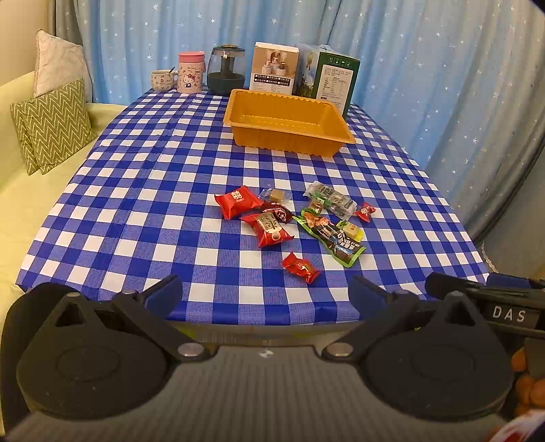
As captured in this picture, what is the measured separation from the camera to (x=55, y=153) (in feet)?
2.861

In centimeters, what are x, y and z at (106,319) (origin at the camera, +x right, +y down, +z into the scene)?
(-5.8, 3.8, 7.3)

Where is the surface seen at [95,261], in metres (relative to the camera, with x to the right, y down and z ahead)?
(-0.222, 0.061, 0.275)

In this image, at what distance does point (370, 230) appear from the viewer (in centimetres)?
39.2

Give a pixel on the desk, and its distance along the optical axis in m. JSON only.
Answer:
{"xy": [136, 203], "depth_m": 0.361}

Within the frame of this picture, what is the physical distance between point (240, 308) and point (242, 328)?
23 mm

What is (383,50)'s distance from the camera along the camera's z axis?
0.776 meters

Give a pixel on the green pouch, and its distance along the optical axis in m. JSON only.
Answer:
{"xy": [332, 238], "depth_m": 0.346}

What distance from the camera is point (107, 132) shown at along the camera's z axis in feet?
1.659

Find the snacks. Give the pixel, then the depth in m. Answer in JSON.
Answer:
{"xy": [277, 212], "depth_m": 0.372}

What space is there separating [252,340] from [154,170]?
0.333m

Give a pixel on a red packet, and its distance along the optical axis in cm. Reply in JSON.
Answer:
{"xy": [270, 229], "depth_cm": 32.8}

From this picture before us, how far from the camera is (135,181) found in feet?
1.312

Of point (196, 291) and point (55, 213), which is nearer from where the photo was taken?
point (196, 291)

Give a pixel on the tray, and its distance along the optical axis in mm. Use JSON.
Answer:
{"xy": [290, 143], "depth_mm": 506}

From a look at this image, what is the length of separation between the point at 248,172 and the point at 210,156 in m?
0.089

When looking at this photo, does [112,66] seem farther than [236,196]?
Yes

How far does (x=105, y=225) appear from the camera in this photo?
0.321 meters

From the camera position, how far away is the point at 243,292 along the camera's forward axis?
0.284 meters

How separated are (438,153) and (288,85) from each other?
0.836 m

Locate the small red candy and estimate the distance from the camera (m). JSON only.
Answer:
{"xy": [300, 267], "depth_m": 0.301}

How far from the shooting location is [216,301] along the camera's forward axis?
0.883 ft

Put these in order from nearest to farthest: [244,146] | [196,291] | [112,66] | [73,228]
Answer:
1. [196,291]
2. [73,228]
3. [244,146]
4. [112,66]
